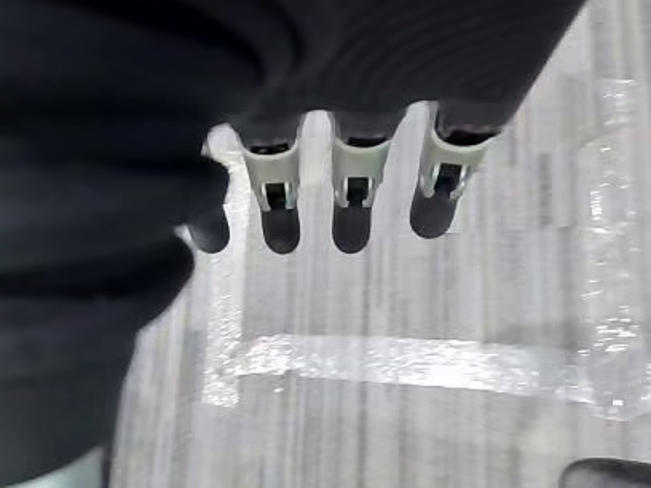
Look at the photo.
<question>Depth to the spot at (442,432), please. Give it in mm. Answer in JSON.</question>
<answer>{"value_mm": 578}</answer>
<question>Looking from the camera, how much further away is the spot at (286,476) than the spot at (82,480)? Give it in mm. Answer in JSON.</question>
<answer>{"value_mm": 489}</answer>
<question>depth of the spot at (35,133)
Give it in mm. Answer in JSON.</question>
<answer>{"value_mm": 66}</answer>
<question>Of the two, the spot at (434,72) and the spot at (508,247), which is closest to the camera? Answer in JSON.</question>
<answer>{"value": "spot at (434,72)"}</answer>
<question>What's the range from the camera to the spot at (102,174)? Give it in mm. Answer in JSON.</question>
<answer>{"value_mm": 77}</answer>
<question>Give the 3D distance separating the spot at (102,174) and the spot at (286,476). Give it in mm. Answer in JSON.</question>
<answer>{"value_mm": 626}</answer>
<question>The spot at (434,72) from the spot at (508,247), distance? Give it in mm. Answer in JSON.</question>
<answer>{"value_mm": 544}</answer>
